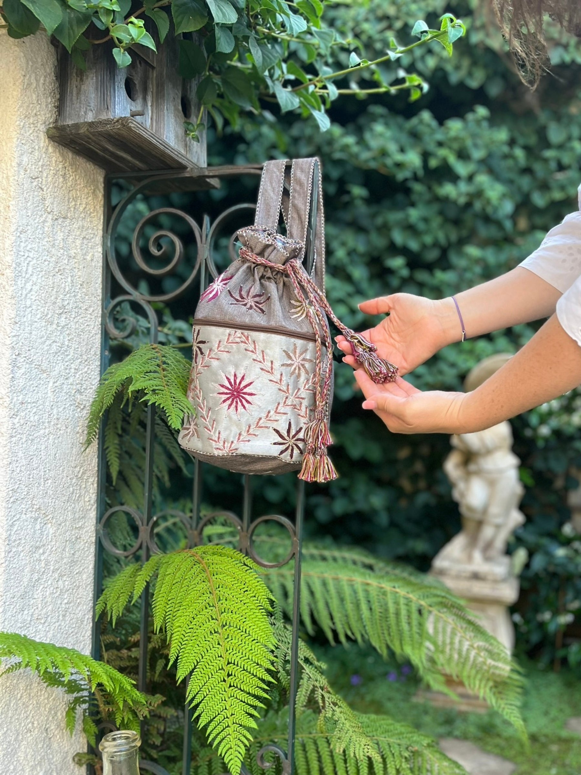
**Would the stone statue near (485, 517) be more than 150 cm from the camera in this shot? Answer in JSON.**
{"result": true}

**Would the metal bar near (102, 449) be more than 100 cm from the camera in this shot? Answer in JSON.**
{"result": true}

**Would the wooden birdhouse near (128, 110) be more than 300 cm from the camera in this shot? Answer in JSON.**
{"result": false}

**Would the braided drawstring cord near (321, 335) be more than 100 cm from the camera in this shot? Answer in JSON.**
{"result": true}

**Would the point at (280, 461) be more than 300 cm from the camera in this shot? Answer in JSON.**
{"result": false}

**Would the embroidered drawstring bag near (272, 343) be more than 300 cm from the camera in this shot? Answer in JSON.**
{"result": false}

